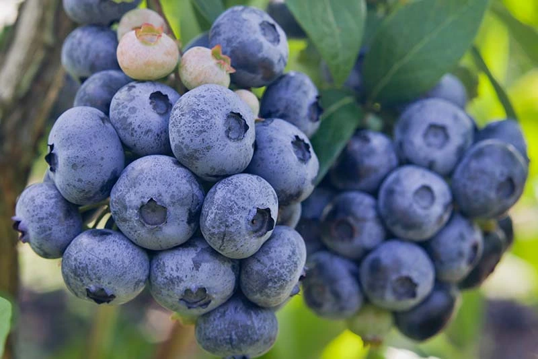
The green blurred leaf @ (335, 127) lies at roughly 20.7 cm from the camera.
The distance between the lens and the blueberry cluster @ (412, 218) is 20.4 cm.
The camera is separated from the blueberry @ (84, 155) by 16.5 cm.
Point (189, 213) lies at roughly 16.4 cm from the camera.
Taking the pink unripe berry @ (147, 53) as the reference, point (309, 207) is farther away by 4.1 cm.
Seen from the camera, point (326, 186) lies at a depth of 21.9 cm.
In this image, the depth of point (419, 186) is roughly 20.5 cm.
